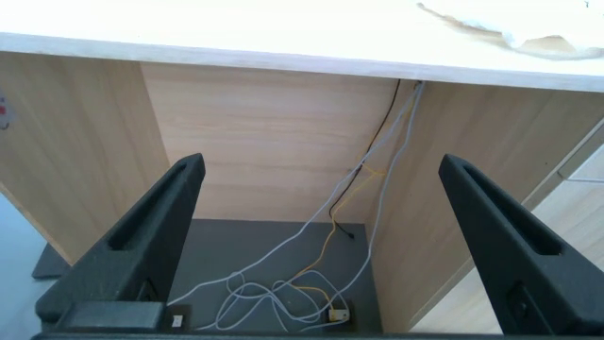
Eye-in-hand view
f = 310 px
Given the surface at (x=307, y=121) and the surface at (x=304, y=238), return the one closer to the camera.
surface at (x=307, y=121)

Compute the depth of the surface at (x=288, y=186) in camera coordinates. (Unit: centimeters) Number only.
116.0

What is the distance between the camera and the surface at (x=419, y=200) (centimeters)? Number only.
85.1

